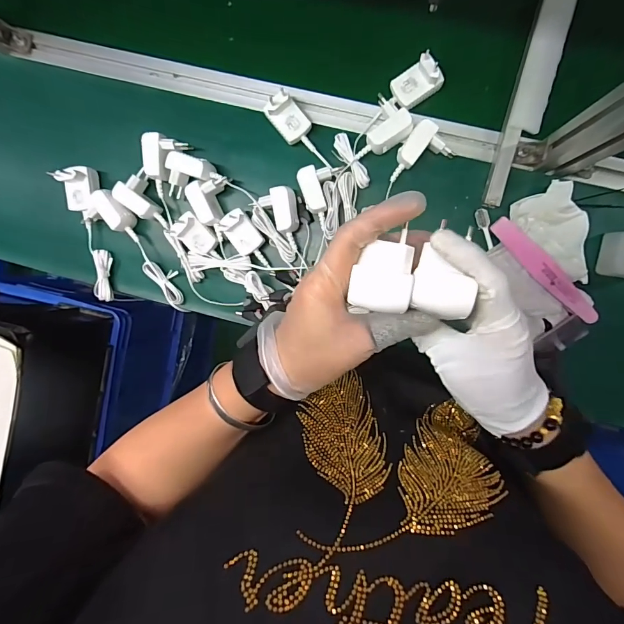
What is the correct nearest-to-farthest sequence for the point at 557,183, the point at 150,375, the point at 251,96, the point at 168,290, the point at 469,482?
the point at 469,482 < the point at 557,183 < the point at 251,96 < the point at 168,290 < the point at 150,375

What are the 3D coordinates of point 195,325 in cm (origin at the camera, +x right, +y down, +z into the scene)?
(-34.6, 3.6, 115.9)

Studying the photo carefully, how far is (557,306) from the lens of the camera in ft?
1.600

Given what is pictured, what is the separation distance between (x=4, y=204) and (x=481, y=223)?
0.782 metres

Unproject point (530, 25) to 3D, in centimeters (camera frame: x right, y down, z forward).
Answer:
(27.6, -36.3, 45.0)

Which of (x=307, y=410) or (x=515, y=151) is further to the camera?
(x=515, y=151)

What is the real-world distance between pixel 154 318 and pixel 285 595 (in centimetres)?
99.9

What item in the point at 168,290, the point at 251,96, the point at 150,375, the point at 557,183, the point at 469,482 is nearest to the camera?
the point at 469,482

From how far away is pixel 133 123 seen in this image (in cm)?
55.2

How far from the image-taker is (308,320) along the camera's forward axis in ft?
0.807

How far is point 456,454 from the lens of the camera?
27.3cm

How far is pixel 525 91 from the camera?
1.476 feet

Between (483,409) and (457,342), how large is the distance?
2.13 inches

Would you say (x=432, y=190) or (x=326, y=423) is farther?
(x=432, y=190)

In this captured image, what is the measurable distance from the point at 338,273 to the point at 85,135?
592 millimetres

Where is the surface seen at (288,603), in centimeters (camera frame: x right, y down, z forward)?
(-1.0, 12.5, 17.3)

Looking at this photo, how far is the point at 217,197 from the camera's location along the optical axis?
1.803 ft

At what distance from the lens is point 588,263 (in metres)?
0.483

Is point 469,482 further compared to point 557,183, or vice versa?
point 557,183

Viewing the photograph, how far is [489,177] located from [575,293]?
186 millimetres

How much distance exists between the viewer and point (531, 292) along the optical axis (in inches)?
19.41

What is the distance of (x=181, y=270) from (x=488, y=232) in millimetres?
433

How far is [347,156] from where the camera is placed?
493 mm
